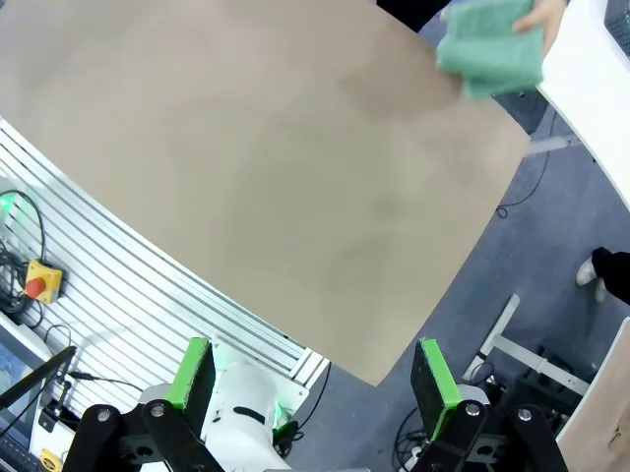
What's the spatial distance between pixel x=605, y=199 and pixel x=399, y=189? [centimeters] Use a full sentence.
The vector from pixel x=605, y=199 to pixel x=399, y=189 has a length of 205.7 cm.
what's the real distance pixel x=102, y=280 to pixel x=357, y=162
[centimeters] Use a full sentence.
Going straight from pixel x=102, y=280 to pixel x=357, y=162 covers 58.0 cm.
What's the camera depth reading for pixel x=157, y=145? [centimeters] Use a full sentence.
Pixel x=157, y=145 lies at roughly 53.9 cm from the camera.
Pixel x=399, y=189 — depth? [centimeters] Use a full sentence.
The depth of pixel x=399, y=189 is 60.1 cm.
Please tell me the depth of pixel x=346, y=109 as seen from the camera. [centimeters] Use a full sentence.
From the lens, pixel x=346, y=109 is about 57.8 cm away.
